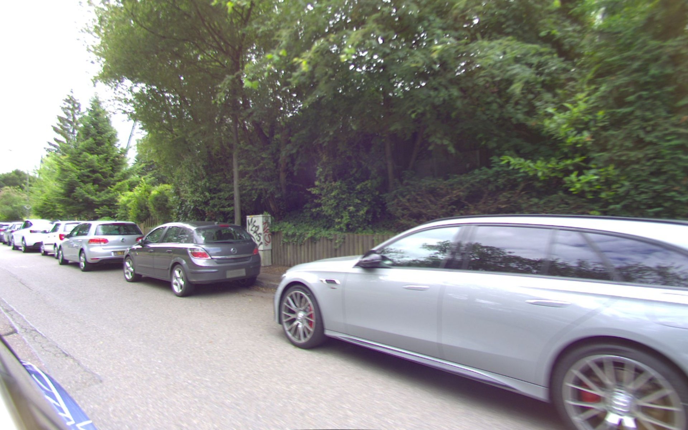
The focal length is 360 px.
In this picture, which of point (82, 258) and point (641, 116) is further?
point (82, 258)

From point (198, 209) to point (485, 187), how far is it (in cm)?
1059

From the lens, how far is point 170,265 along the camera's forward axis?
715cm

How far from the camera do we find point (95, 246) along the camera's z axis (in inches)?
406

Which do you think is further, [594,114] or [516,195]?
[516,195]

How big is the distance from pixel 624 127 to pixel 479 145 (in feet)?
10.5

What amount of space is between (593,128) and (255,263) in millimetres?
6274

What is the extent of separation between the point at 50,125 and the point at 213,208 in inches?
1817

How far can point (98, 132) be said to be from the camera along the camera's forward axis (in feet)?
82.0

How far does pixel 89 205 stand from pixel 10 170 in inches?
2153

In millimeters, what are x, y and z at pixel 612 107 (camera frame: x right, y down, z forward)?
(3862, -1462, 5051)

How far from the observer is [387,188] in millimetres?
9240

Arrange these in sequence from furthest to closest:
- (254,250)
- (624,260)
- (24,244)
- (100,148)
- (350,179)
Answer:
1. (100,148)
2. (24,244)
3. (350,179)
4. (254,250)
5. (624,260)

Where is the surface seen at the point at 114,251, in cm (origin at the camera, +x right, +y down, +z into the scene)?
(-659, 108, 1053)

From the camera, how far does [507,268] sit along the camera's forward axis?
13.1 feet

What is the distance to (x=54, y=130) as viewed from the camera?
1762 inches

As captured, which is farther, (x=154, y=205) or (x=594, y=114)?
(x=154, y=205)

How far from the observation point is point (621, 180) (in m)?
5.00

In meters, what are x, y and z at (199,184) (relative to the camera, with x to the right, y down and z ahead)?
(-4.71, -0.98, 12.12)

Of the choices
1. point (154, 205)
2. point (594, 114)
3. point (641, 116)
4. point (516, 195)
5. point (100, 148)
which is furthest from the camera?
point (100, 148)

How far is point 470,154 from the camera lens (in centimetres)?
984

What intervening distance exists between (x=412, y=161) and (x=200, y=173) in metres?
7.19

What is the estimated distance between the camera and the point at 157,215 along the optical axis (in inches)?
603
